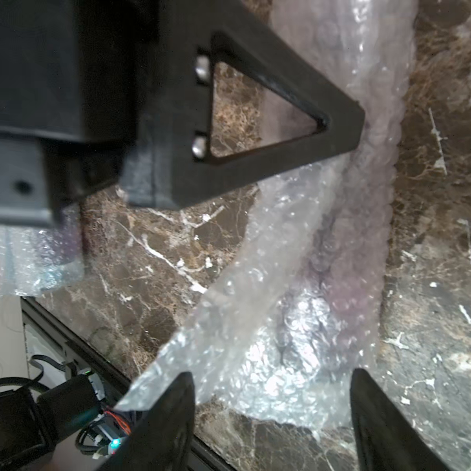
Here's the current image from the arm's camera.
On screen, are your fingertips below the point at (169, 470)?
no
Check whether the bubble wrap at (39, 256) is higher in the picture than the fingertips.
yes
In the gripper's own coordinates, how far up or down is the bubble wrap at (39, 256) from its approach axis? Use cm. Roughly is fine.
8 centimetres down
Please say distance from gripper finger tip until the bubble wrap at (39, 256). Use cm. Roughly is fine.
37 centimetres
